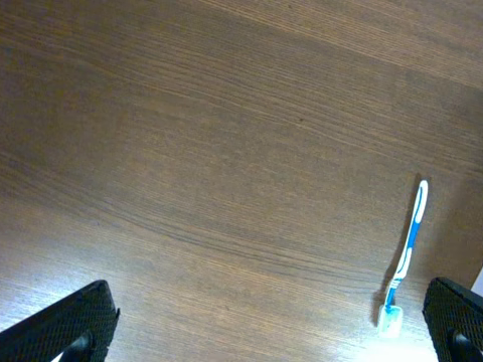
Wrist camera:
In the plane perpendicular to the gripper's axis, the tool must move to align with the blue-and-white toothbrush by 13.5 cm right and 24.4 cm down.
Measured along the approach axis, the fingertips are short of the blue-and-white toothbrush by 19.5 cm.
